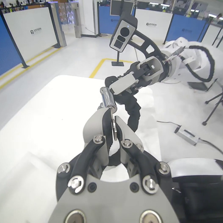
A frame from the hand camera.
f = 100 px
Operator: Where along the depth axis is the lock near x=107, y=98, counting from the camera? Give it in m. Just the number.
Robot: 0.155
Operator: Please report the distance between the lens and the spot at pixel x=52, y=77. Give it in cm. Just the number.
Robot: 204.3
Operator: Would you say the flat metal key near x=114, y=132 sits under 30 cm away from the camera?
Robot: yes
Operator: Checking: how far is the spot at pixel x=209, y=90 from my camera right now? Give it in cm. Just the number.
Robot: 178.8
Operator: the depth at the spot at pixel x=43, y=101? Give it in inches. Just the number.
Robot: 18.8
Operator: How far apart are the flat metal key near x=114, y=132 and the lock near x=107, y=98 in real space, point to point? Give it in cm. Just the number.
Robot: 6.0
